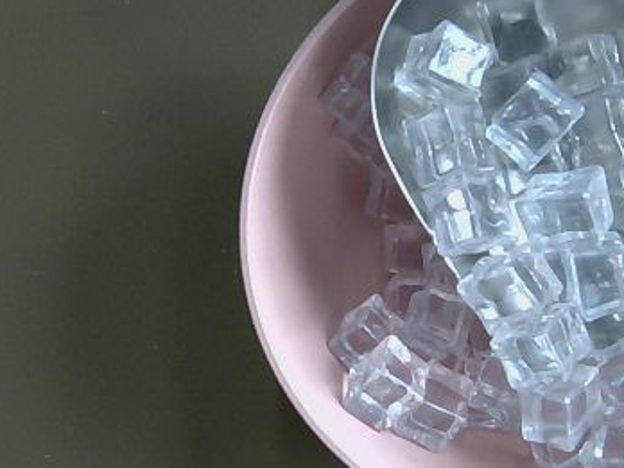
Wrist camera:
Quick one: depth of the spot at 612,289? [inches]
10in
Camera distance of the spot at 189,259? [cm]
38cm
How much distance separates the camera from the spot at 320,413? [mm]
274mm
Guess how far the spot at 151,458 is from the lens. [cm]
37cm
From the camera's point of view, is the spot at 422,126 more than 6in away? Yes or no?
yes
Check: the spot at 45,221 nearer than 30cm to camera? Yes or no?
no
